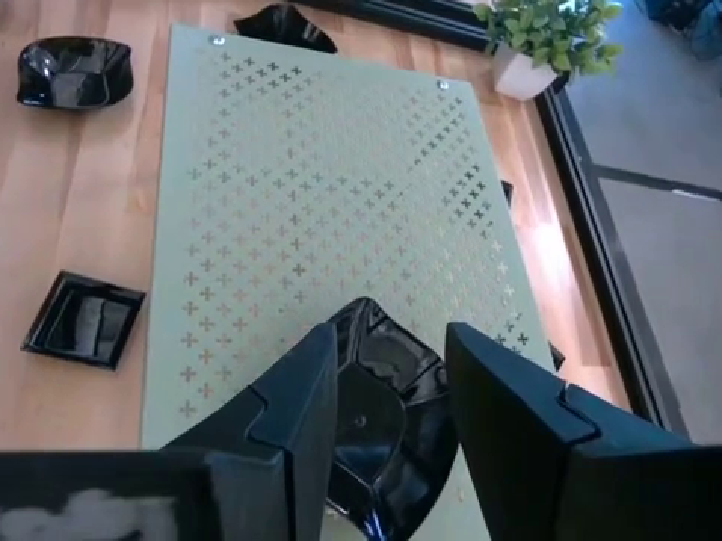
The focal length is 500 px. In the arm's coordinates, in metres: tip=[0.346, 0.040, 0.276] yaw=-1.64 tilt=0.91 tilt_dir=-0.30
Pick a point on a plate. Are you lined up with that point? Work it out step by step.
Plate: pixel (381, 393)
Going straight down, the gripper lands at: (257, 486)
Offset right in the image ≈ 0.036 m
Offset up in the image ≈ 0.025 m
Image right, in the arm's axes = (cos(yaw), sin(yaw)) = (cos(-1.64), sin(-1.64)) = (-0.069, -0.998)
Image up, in the arm's axes = (-sin(yaw), cos(yaw)) = (0.998, -0.069)
Move = offset right × image right + offset up × image up = 0.036 × (-0.069, -0.998) + 0.025 × (0.998, -0.069) = (0.022, -0.038) m
Goal = tip + move = (0.346, 0.040) + (0.022, -0.038) = (0.368, 0.002) m
Distance to move = √(0.022² + (-0.038)²) = 0.044 m
Lined up (within 0.02 m)? 0.044 ≥ 0.02, so no
